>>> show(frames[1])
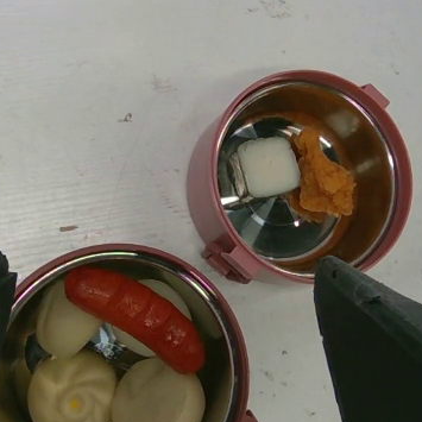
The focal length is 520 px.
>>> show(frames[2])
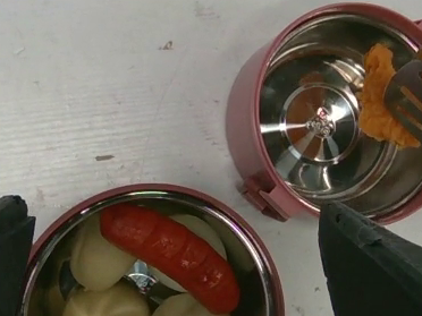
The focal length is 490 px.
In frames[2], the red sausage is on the left.
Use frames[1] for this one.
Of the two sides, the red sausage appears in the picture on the left.
